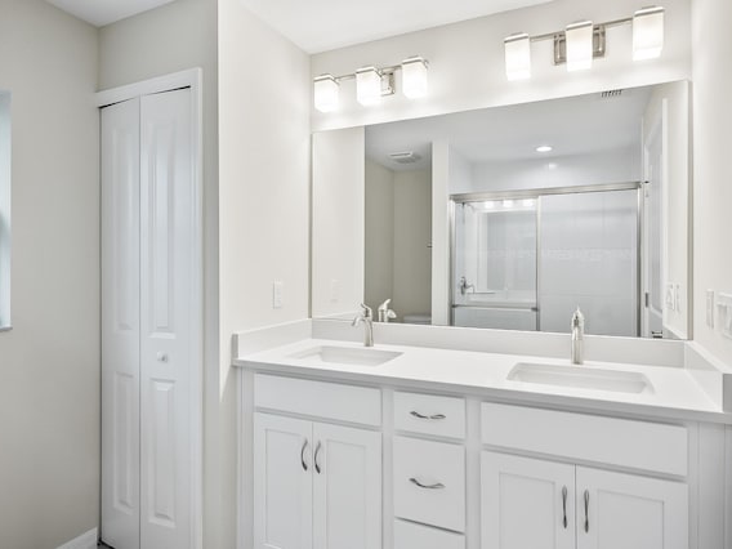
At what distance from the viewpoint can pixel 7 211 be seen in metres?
1.93

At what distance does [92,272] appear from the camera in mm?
2216

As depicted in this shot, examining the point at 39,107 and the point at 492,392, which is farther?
the point at 39,107

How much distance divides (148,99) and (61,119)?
40 cm

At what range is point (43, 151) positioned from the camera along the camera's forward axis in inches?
79.9

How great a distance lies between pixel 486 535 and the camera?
1.49 m

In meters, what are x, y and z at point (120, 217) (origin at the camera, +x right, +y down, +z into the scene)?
(-1.14, -0.27, 2.18)

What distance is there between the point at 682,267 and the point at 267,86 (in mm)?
1928

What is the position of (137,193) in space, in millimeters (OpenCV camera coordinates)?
(-1038, -366, 2120)

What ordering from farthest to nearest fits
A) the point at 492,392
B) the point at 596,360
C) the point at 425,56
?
the point at 425,56 > the point at 596,360 > the point at 492,392

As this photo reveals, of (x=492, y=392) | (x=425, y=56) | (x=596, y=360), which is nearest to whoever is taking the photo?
(x=492, y=392)

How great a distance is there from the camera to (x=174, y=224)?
2009mm

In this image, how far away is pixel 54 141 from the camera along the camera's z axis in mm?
2071

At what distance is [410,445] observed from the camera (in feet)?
5.31

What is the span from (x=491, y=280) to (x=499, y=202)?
1.17 ft

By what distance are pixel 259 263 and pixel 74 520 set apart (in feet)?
4.72

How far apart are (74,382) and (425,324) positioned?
1647 millimetres

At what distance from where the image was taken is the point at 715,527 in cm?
124

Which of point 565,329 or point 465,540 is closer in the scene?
point 465,540

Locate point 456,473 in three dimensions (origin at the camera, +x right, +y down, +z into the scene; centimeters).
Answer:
(31, 68, 154)

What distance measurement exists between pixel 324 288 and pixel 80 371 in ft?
3.91

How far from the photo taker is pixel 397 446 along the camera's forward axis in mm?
1643

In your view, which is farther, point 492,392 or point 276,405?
point 276,405
